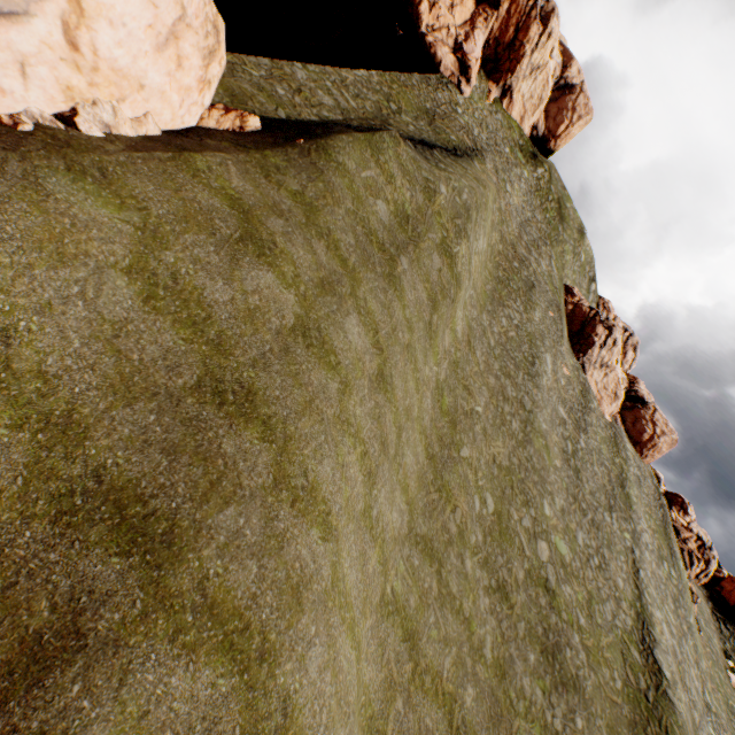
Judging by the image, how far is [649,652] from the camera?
25453 mm

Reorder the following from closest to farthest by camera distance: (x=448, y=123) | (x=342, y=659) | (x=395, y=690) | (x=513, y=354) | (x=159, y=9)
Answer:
(x=342, y=659)
(x=159, y=9)
(x=395, y=690)
(x=513, y=354)
(x=448, y=123)

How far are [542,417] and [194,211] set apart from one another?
29006 mm

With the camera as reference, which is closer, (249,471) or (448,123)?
(249,471)

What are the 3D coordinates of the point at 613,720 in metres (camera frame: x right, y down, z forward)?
(13.62, 19.52, 20.31)

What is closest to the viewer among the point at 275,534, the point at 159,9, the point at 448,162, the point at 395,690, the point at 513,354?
the point at 275,534

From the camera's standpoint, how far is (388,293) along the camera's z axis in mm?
15992

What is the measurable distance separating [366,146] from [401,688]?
22583mm

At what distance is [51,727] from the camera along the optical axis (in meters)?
5.41

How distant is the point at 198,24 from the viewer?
12.2m

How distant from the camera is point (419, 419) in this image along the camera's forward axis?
17766mm

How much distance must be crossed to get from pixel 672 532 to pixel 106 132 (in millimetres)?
57995

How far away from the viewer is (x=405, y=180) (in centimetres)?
1969

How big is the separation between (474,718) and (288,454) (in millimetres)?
14359

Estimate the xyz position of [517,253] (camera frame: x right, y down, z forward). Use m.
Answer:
(16.33, -12.45, 40.03)

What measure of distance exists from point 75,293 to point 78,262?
0.69 metres

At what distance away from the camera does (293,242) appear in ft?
40.3

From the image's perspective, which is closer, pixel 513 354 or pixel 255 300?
pixel 255 300

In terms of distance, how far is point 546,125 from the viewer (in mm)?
55719

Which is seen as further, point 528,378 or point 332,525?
point 528,378

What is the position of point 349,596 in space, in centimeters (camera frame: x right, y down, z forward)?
(-51, 655, 1050)

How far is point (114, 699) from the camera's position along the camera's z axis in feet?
19.3

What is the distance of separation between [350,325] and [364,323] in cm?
111
